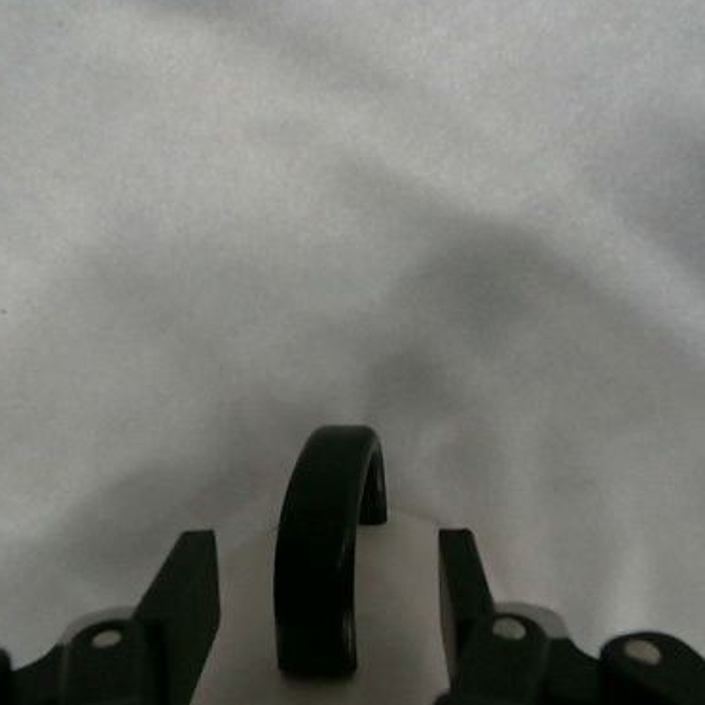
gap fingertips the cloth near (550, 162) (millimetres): 108
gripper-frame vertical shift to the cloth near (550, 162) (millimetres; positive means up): 90
